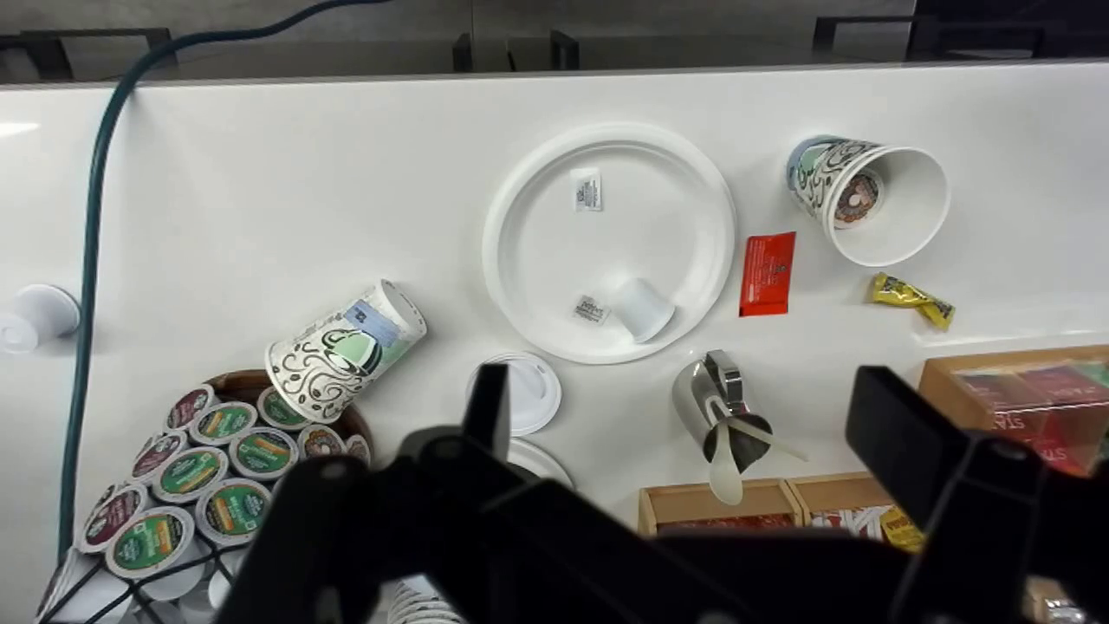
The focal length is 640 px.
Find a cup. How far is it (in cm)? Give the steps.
Pixel: (868, 187)
Opposite edges: (791, 192), (946, 215)
Apparent span = √((946 - 791)² + (215 - 192)²) = 157 px
Physical span ≈ 12.9 cm
Distance = focal length · physical span / apparent span = 640 · 12.9 / 157 = 52.6 cm
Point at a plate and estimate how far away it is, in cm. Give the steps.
Pixel: (610, 211)
Opposite edges: (483, 243), (734, 243)
Apparent span = 734 - 483 = 251 px
Physical span ≈ 22.2 cm
Distance = focal length · physical span / apparent span = 640 · 22.2 / 251 = 56.6 cm
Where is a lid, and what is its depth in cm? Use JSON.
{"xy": [225, 419], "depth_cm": 52.6}
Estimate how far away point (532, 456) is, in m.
0.653
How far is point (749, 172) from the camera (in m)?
0.555
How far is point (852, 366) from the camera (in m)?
0.658
